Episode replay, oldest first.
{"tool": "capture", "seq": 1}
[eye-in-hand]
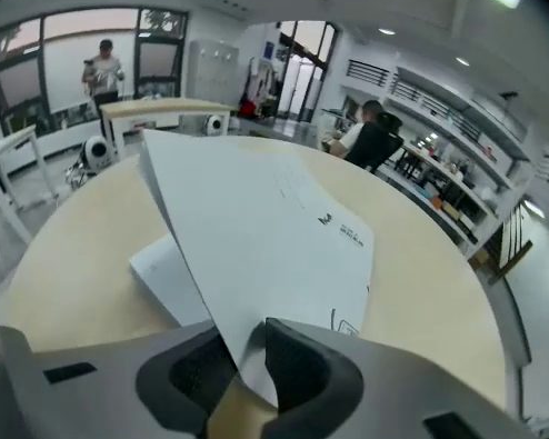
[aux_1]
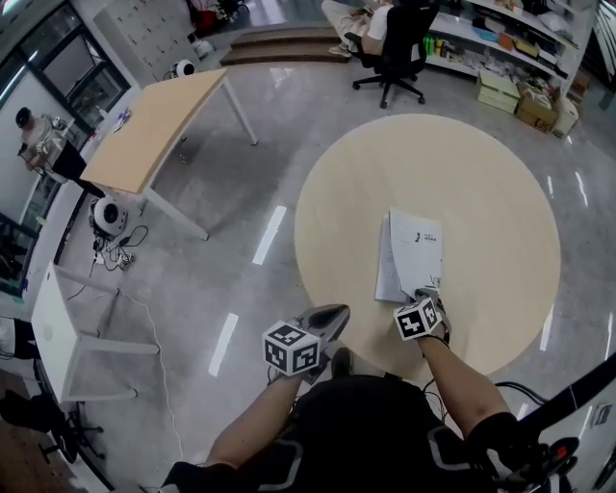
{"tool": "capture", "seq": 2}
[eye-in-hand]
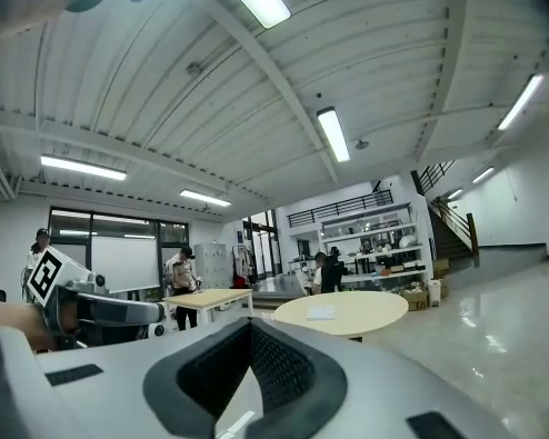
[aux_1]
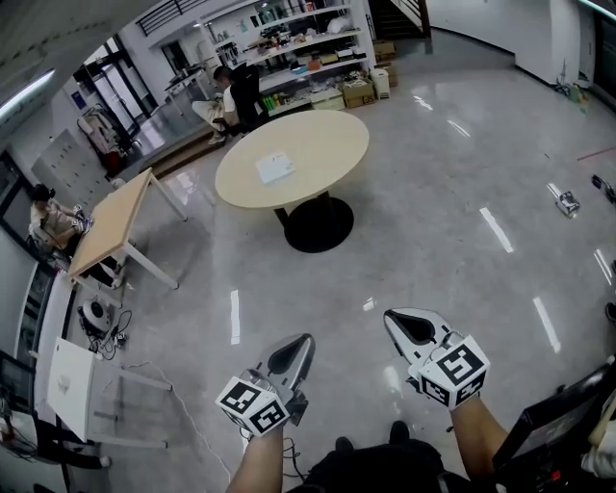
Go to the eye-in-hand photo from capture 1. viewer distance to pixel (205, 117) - 312 centimeters
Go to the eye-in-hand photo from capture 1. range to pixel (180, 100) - 131 centimeters
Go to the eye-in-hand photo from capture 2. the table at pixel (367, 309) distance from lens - 98 centimeters
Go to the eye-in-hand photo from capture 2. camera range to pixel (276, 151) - 273 centimeters
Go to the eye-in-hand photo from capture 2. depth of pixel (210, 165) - 273 centimeters
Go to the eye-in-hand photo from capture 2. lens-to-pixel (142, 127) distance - 158 centimeters
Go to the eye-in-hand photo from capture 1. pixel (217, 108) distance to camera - 127 centimeters
